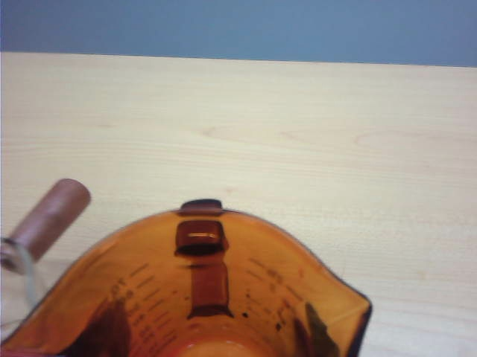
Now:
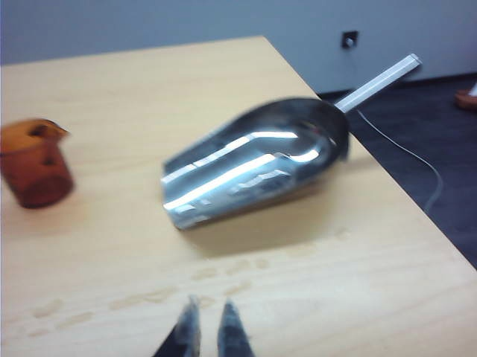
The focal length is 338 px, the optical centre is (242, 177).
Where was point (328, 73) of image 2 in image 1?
out of view
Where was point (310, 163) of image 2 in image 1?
out of view
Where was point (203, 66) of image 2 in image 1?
[434, 110]
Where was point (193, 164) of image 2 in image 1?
out of view
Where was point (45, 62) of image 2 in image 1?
[186, 64]
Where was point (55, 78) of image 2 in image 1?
[199, 91]
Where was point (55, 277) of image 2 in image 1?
out of view
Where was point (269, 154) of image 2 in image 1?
out of view
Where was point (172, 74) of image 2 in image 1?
[383, 116]
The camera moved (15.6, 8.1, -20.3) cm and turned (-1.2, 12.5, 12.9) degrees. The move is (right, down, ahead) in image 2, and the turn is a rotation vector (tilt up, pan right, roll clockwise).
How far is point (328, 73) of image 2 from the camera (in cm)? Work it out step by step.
In image 1: out of view, so can't triangulate
Depth by eye ~ 188.6 cm
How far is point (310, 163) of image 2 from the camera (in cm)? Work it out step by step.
In image 1: out of view, so can't triangulate
Depth by eye ~ 29.5 cm
